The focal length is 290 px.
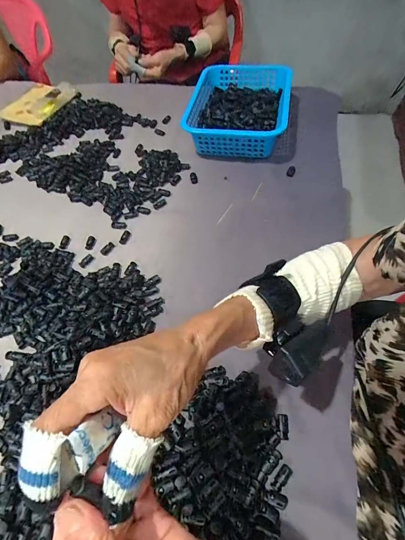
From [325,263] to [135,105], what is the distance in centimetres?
88.1

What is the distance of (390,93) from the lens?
5.221ft

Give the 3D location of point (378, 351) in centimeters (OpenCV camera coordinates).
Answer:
(18.6, 8.5, 30.8)

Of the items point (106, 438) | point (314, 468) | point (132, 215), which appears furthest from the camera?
point (132, 215)

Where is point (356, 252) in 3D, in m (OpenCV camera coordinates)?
(0.158, -0.018, 0.301)

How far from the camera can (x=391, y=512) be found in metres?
0.284

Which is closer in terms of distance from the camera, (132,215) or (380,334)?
(380,334)

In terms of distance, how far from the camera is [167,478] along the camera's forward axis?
325 mm

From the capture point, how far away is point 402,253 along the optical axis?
0.246 m

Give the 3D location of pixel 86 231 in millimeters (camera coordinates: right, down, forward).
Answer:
(-229, -77, 578)

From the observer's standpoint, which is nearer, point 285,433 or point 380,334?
point 380,334

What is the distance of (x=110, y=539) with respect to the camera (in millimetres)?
154

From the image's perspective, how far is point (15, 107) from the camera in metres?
0.829

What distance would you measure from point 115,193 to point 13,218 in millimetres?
223

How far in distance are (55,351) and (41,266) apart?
184mm

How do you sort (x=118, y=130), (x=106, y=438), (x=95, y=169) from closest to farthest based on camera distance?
(x=106, y=438) < (x=95, y=169) < (x=118, y=130)

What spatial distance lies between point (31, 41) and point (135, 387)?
1585 millimetres

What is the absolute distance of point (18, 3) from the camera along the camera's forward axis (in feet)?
3.614

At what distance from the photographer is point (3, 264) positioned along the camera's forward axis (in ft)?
1.786

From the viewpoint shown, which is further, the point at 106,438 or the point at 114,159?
the point at 114,159

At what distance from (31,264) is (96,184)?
0.231 meters

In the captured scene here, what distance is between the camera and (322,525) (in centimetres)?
30.8

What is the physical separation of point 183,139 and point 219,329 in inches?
23.71
